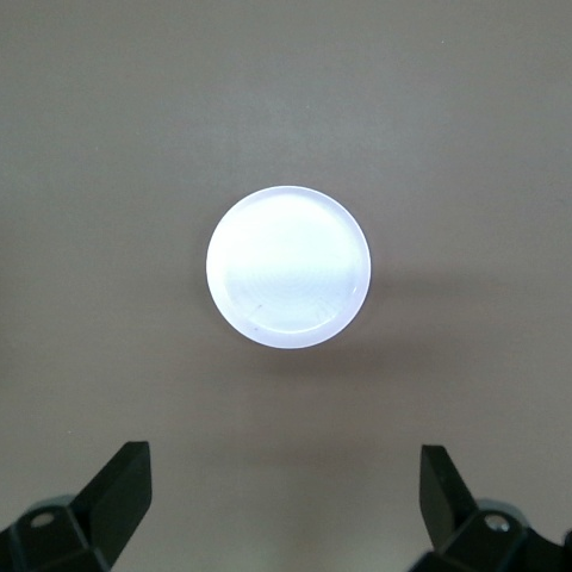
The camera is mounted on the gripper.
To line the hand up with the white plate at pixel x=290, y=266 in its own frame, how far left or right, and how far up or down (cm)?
1.9 centimeters left, 4.2 centimeters up
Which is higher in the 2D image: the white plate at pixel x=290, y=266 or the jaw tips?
the white plate at pixel x=290, y=266
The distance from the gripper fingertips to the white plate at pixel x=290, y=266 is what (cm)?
about 37.0 centimeters
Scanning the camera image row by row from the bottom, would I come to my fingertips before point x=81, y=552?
no
